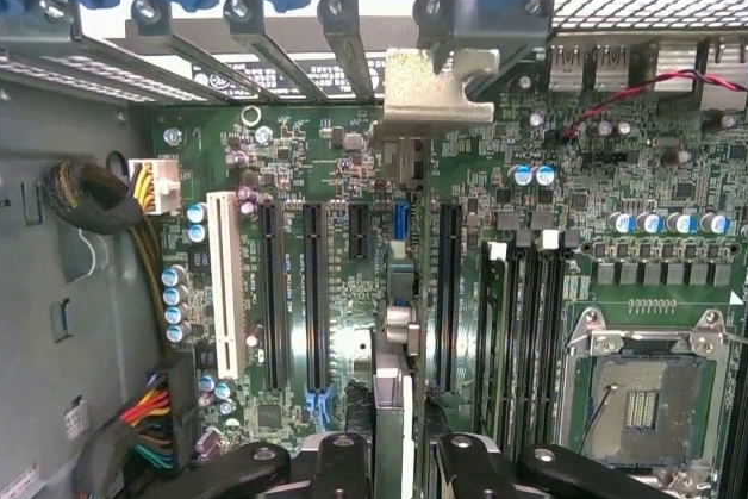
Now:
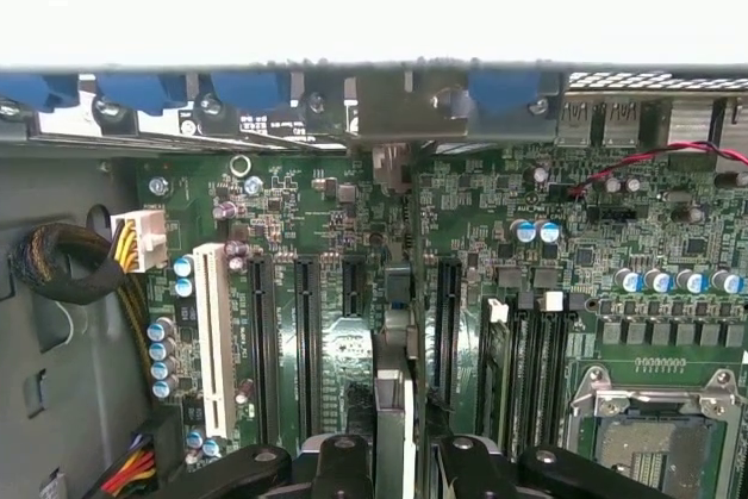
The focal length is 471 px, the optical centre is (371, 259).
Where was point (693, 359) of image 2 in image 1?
[683, 300]
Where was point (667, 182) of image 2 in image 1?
[656, 128]
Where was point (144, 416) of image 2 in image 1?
[158, 358]
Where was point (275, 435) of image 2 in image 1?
[284, 380]
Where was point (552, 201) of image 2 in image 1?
[547, 148]
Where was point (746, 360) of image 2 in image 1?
[733, 300]
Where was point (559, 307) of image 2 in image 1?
[555, 245]
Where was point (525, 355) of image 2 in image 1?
[524, 297]
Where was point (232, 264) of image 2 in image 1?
[244, 209]
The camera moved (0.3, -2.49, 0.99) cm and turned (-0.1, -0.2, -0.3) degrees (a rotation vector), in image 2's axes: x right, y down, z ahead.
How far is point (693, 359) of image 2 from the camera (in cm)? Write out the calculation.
Same point in image 1: (683, 300)
Lens distortion: small
With the camera's turn undone = (683, 300) rotated by (0.1, 0.2, 0.3) degrees = (685, 301)
Parallax in y = 301 - 359 = -58 px
Pixels from centre = 301 - 259 = 42 px
Depth = (focal length * move down - pixels from centre * move ahead) / parallax = (471 * (-2.49) - 42 * 0.99) / (-58) = (-1172.79 - 41.58) / (-58) = -1214.37 / (-58) = 20.9 cm
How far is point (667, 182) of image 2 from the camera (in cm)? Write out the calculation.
Same point in image 1: (656, 128)
Lens distortion: small
With the camera's turn undone = (656, 128) rotated by (0.1, 0.2, 0.3) degrees = (659, 128)
Parallax in y = 128 - 182 = -54 px
Pixels from centre = 128 - 259 = -131 px
Depth = (focal length * move down - pixels from centre * move ahead) / parallax = (471 * (-2.49) - (-131) * 0.99) / (-54) = (-1172.79 - (-129.69)) / (-54) = -1043.1 / (-54) = 19.3 cm
